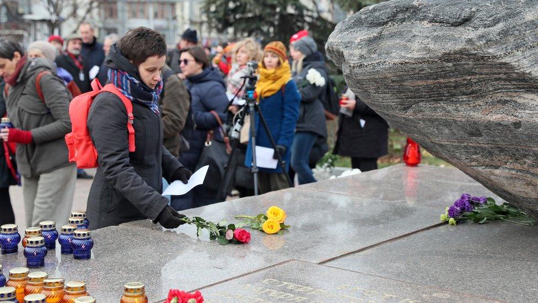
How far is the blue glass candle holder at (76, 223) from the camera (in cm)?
362.3
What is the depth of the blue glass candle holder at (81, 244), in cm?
336.5
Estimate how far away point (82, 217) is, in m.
3.703
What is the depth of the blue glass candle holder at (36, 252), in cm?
319.1
